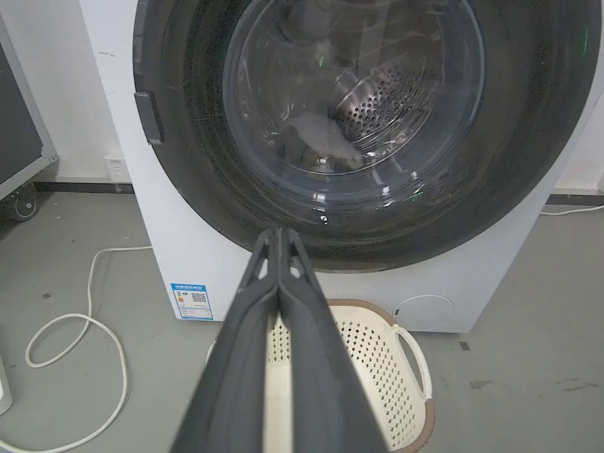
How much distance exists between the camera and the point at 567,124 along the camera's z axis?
0.331m

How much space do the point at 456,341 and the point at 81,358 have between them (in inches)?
30.98

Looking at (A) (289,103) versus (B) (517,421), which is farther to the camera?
(B) (517,421)

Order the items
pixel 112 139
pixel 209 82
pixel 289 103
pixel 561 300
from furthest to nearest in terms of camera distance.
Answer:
pixel 112 139 > pixel 561 300 > pixel 289 103 > pixel 209 82

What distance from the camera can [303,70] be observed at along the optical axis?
38.9cm

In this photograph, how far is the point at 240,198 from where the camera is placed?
1.406 feet

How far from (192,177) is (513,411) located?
67.5 centimetres

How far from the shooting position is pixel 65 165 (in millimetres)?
1065

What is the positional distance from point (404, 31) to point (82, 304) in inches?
33.71

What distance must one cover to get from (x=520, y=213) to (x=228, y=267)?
470mm

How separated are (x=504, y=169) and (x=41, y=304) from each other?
98.1cm

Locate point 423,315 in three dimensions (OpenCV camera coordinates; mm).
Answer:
(237, 175, 616)

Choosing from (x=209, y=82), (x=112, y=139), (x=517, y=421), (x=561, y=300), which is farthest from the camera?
(x=112, y=139)

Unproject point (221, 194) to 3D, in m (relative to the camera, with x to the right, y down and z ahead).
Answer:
(-0.112, -0.045, 0.419)

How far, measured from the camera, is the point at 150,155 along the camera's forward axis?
41.5 cm

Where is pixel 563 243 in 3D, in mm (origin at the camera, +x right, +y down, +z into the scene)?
(772, 51, 926)

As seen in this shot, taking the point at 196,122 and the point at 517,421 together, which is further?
the point at 517,421

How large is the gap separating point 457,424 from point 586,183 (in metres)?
0.988

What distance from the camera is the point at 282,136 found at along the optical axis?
0.439m

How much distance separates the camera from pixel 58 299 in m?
0.724

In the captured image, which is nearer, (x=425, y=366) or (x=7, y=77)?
(x=425, y=366)

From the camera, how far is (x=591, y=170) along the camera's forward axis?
1.019 m

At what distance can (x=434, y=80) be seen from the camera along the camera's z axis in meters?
0.388
